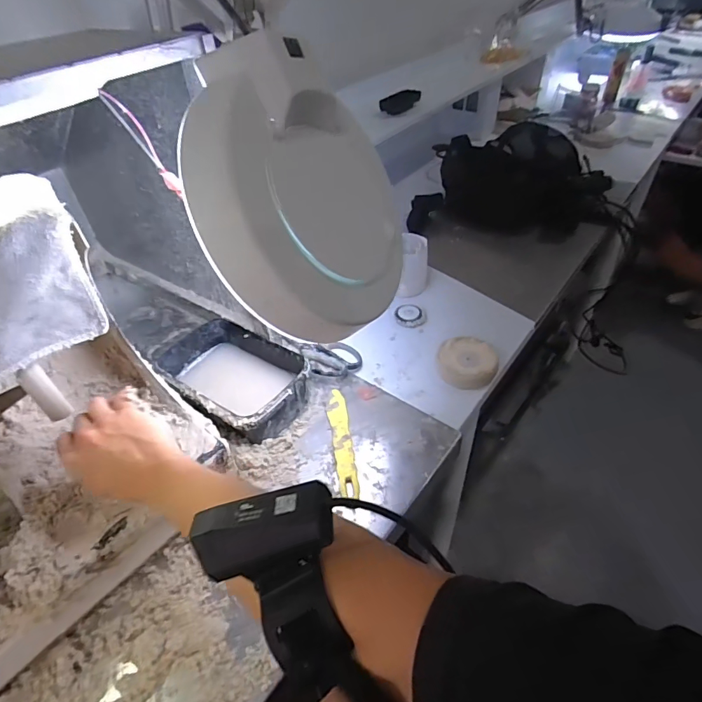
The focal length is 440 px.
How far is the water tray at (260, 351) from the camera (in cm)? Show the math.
Edges: (157, 349), (289, 425)
Physical size ≈ 20.1 cm
Size in pixels = √((289 − 157)² + (425 − 349)²) = 152 px
Depth = focal length × physical size ÷ size in pixels = 440 × 20.1 ÷ 152 = 58.2 cm
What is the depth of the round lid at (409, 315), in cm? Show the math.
Edges: (394, 315), (425, 316)
Physical size ≈ 5.2 cm
Size in pixels = √((425 − 394)² + (316 − 315)²) = 31 px
Depth = focal length × physical size ÷ size in pixels = 440 × 5.2 ÷ 31 = 73.8 cm
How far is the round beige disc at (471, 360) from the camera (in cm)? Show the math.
Edges: (436, 363), (498, 363)
Physical size ≈ 8.9 cm
Size in pixels = 498 − 436 = 62 px
Depth = focal length × physical size ÷ size in pixels = 440 × 8.9 ÷ 62 = 63.2 cm
